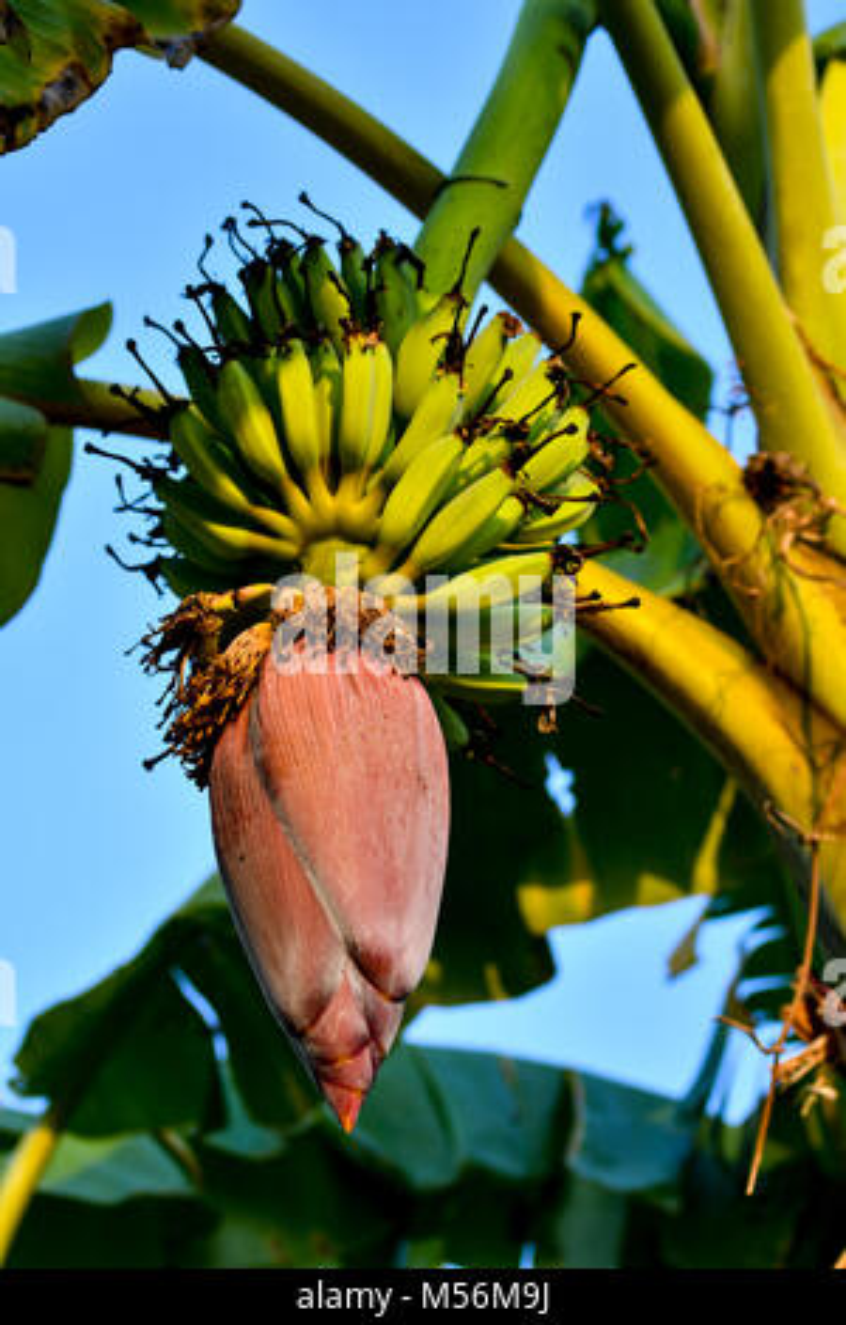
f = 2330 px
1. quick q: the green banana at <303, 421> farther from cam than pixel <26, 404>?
No.
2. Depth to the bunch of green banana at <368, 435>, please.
1.28 m.
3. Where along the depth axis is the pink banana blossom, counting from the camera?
1.16 m.
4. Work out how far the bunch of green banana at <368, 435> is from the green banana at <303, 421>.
0.04 m.
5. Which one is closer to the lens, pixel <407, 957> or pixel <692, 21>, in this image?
Pixel <407, 957>.
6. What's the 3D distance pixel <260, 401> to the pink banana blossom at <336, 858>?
0.28 m.
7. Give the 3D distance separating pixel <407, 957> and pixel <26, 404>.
0.56 m.
